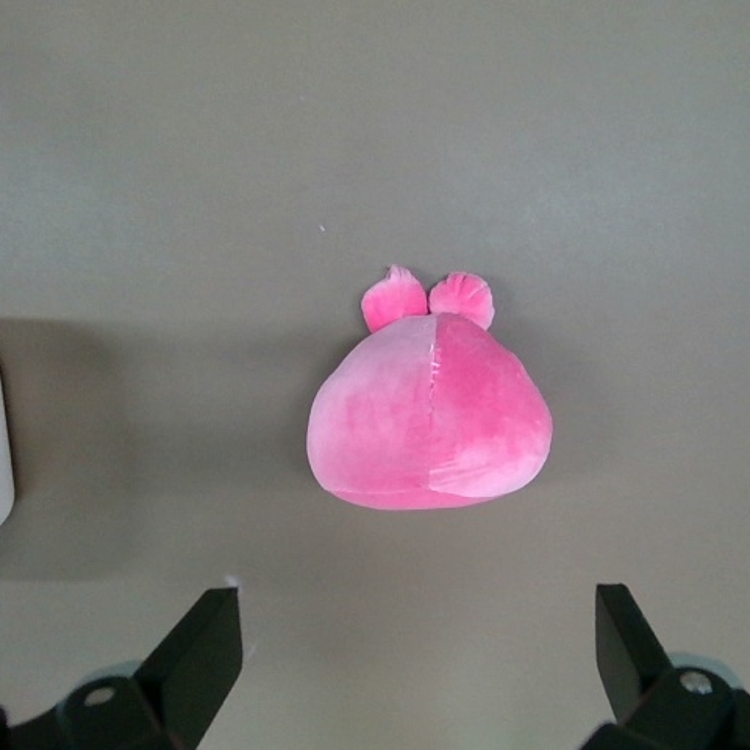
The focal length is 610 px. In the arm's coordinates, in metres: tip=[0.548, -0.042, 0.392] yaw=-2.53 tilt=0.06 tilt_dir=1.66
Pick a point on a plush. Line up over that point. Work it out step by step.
Plush: pixel (428, 421)
Going straight down, the gripper lands at: (450, 398)
Offset right in the image: about -0.015 m
Offset up in the image: about -0.015 m
Image right, in the arm's axes = (cos(yaw), sin(yaw)) = (cos(-2.53), sin(-2.53)) = (-0.819, -0.574)
Image up, in the arm's axes = (-sin(yaw), cos(yaw)) = (0.574, -0.819)
Move = offset right * image right + offset up * image up = -0.015 * (-0.819, -0.574) + (-0.015) * (0.574, -0.819) = (0.004, 0.021) m
Goal = tip + move = (0.548, -0.042) + (0.004, 0.021) = (0.552, -0.021) m
Length of the move = sqrt(0.004^2 + 0.021^2) = 0.021 m
Lined up to begin with (within 0.02 m)? 0.021 >= 0.02, so no
